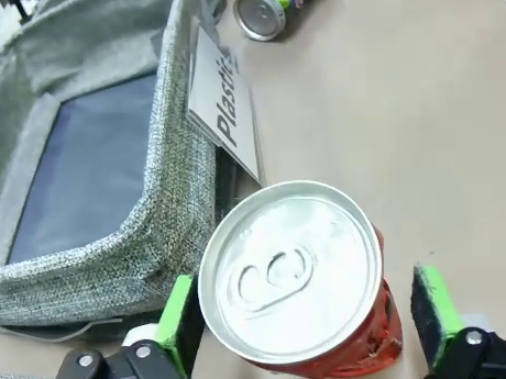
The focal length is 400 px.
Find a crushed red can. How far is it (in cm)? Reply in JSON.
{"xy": [294, 293], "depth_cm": 10.1}
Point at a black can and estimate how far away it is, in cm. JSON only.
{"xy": [265, 6], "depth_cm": 36.4}
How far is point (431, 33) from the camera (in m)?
0.37
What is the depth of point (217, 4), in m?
0.44
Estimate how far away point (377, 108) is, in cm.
31.1
